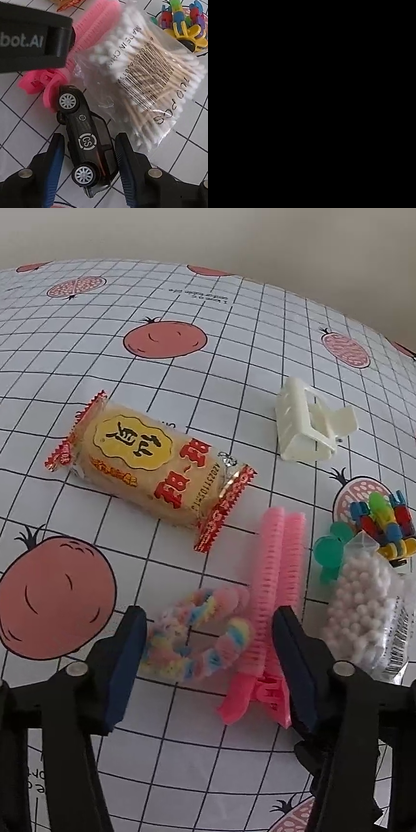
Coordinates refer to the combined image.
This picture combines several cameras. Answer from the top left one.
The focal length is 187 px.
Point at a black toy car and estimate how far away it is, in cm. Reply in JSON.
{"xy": [85, 133], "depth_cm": 10.5}
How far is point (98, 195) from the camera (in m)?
0.117
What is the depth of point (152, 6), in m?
0.167
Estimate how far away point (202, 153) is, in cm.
11.6
